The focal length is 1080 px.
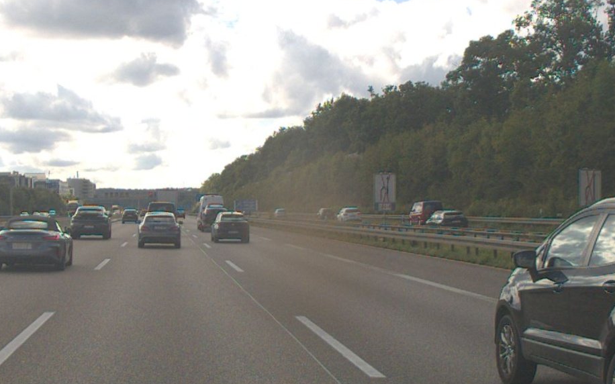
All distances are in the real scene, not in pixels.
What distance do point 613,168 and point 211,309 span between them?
53113mm

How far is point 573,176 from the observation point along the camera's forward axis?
71294 millimetres

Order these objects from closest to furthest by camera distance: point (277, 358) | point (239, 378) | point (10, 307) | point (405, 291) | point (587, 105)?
point (239, 378) → point (277, 358) → point (10, 307) → point (405, 291) → point (587, 105)

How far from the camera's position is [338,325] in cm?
1488

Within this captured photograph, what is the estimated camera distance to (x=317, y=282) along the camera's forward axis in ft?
77.8

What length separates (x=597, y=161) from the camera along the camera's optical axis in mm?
67671

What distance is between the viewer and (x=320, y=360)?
11.4 m

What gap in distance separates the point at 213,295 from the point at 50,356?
8.65 metres

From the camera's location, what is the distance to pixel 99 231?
53.8 m

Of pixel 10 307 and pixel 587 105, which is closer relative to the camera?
pixel 10 307

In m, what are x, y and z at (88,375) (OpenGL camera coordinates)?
(-2.04, -1.63, -9.96)

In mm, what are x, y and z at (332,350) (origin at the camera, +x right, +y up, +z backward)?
(267, -1692, -12232)

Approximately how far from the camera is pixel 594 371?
27.7 ft

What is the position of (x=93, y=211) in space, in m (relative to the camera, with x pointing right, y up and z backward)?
(-10.71, -0.95, -53.66)

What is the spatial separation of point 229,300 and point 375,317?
12.5ft

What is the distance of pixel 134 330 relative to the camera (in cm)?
1381

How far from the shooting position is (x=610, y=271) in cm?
849

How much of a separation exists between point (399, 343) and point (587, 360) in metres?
4.71

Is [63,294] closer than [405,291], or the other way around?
[63,294]

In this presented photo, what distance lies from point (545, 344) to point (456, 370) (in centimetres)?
184

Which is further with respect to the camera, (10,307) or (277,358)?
(10,307)

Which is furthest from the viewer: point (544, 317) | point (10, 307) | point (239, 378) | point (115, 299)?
point (115, 299)

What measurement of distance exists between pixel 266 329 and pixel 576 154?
199 ft
